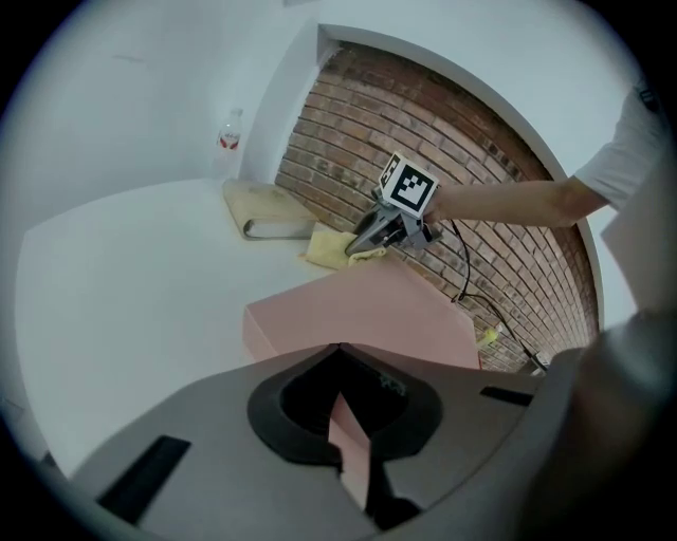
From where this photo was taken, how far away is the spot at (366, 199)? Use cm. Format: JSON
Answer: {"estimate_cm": 58.5}
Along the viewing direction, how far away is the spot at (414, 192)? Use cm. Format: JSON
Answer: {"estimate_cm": 20.6}
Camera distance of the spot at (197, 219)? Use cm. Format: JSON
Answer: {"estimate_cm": 23.2}
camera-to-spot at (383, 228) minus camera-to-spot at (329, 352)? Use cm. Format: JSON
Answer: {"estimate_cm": 16.3}
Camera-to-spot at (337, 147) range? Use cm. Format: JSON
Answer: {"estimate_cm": 52.0}
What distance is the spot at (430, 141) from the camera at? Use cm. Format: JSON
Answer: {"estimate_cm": 43.5}
